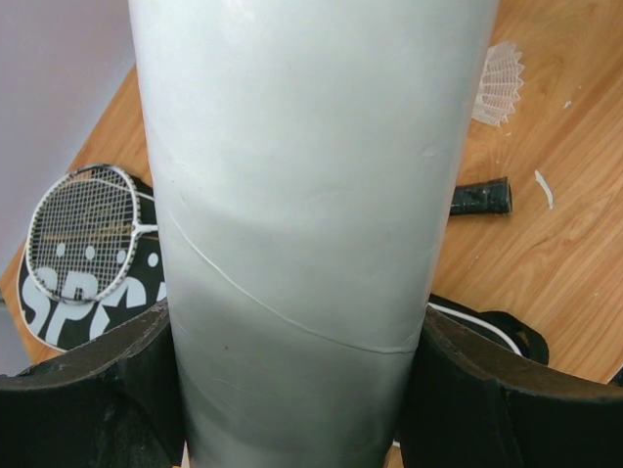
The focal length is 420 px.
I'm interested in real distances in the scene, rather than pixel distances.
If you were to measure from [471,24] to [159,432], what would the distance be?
4.04 inches

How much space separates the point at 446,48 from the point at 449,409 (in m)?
0.07

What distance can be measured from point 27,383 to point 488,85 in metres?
0.40

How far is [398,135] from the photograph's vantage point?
0.07m

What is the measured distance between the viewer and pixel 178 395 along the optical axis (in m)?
0.11

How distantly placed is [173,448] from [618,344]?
303 mm

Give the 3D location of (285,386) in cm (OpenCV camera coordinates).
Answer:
(-0.5, 3.0, 8.4)

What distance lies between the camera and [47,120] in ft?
2.06

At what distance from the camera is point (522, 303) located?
1.052 ft

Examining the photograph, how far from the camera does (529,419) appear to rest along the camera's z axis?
0.06 metres

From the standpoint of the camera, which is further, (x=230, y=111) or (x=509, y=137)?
(x=509, y=137)

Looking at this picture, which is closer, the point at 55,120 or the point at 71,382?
the point at 71,382

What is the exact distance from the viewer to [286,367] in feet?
0.27

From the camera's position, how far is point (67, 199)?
60.9 centimetres

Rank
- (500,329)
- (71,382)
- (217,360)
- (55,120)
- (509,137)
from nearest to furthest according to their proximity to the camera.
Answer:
(71,382) < (217,360) < (500,329) < (509,137) < (55,120)

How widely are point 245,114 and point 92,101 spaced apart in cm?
70.7

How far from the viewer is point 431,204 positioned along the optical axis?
0.08 m

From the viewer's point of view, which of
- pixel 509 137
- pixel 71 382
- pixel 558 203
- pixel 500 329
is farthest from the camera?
pixel 509 137

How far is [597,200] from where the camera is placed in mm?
313

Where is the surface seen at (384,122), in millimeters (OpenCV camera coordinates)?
(11, -17, 65)

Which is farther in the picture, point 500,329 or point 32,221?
point 32,221

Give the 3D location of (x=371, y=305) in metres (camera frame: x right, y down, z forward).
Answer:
(0.011, 0.014, 0.080)
